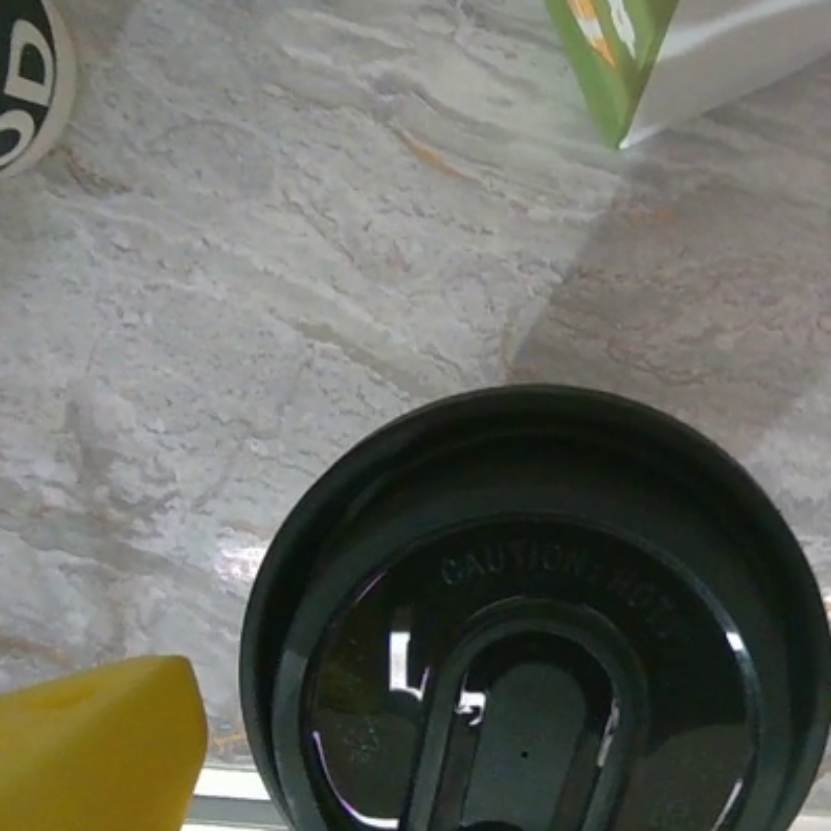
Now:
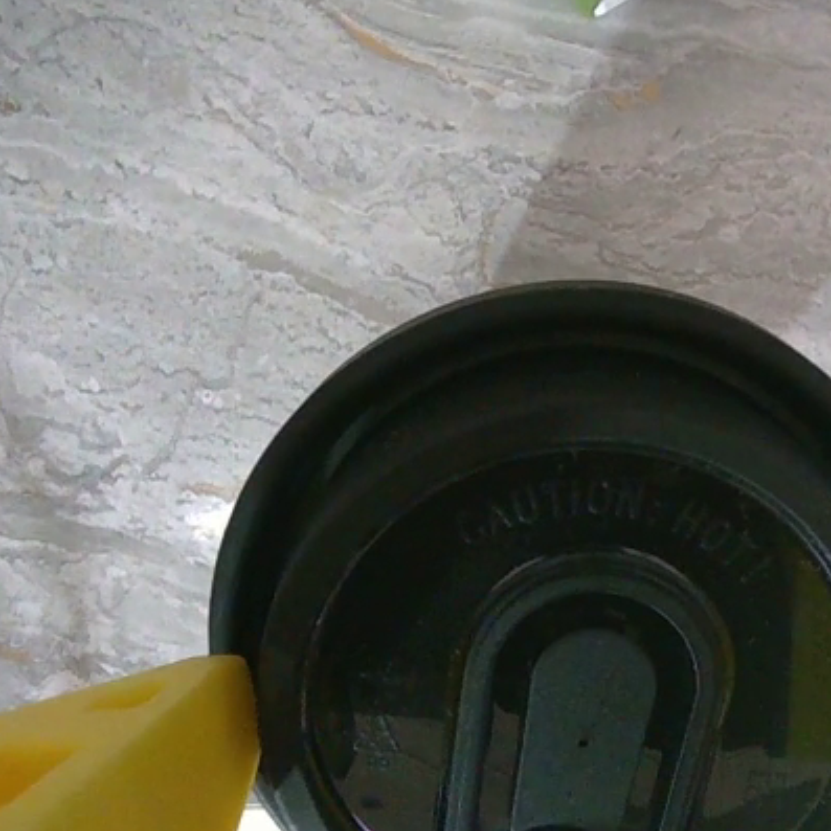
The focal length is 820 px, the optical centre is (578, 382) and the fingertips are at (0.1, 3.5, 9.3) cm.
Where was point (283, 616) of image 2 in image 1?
[300, 634]
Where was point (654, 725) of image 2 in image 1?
[582, 746]
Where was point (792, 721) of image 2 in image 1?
[696, 757]
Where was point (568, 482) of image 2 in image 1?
[529, 543]
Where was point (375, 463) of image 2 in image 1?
[384, 515]
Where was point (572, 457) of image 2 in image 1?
[536, 524]
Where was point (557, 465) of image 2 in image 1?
[523, 530]
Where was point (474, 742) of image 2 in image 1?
[439, 743]
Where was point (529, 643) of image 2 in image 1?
[489, 668]
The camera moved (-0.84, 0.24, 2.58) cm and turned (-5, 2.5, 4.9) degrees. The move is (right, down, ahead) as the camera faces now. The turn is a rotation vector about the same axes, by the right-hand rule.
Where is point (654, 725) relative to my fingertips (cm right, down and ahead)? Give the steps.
Same point in image 1: (582, 746)
Lens distortion: small
Without the rotation = (582, 746) rotated by (5, -2.5, -4.9) degrees = (574, 663)
Disparity in x = 574 − 654 = -80 px
Pixels from centre = 574 − 578 = -4 px
Depth = (focal length × move right − pixels from centre × move ahead) ÷ disparity = (820 × (-0.84) − (-4) × 2.58) ÷ (-80) = (-688.8 − (-10.32)) ÷ (-80) = -678.48 ÷ (-80) = 8.5 cm
Right of the camera = (x − centre x) × depth ÷ focal length = (654 − 578) × 8.5 ÷ 820 = 0.8 cm
Down from the camera = (y − centre y) × depth ÷ focal length = (725 − 382) × 8.5 ÷ 820 = 3.6 cm
Offset = (right, down, depth) − fingertips = (0.8, 3.6, 8.5) − (0.1, 3.5, 9.3) = (0.7, 0.1, -0.8) cm
Between the fingers? yes
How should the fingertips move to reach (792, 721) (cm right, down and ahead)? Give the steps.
Same point in image 1: (696, 757)
Lens distortion: small
Without the rotation = (696, 757) rotated by (5, -2.5, -4.9) degrees = (684, 662)
Disparity in x = 684 − 792 = -108 px
Pixels from centre = 684 − 578 = 106 px
Depth = (focal length × move right − pixels from centre × move ahead) ÷ disparity = (820 × (-0.84) − 106 × 2.58) ÷ (-108) = (-688.8 − 273.48) ÷ (-108) = -962.28 ÷ (-108) = 8.9 cm
Right of the camera = (x − centre x) × depth ÷ focal length = (792 − 578) × 8.9 ÷ 820 = 2.3 cm
Down from the camera = (y − centre y) × depth ÷ focal length = (721 − 382) × 8.9 ÷ 820 = 3.7 cm
Offset = (right, down, depth) − fingertips = (2.3, 3.7, 8.9) − (0.1, 3.5, 9.3) = (2.2, 0.2, -0.4) cm
Between the fingers? maybe
